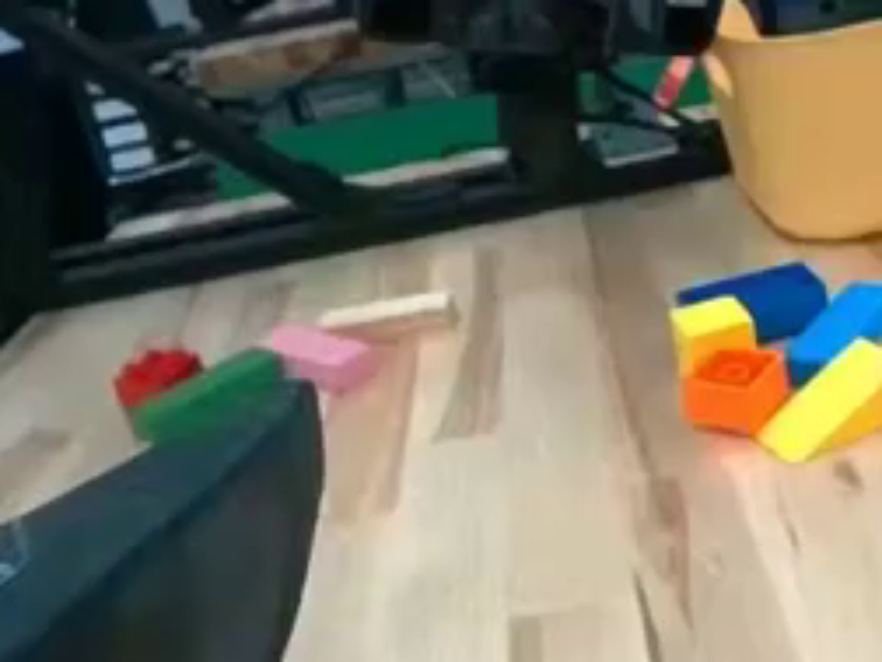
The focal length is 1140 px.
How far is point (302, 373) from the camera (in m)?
0.584
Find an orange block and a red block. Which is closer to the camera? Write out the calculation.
Orange block: at (736, 387), depth ≈ 45.8 cm
Red block: at (162, 369), depth ≈ 58.3 cm
Comparison: 45.8 < 58.3
Answer: orange block
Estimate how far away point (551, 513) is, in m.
0.433
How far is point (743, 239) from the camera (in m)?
0.653
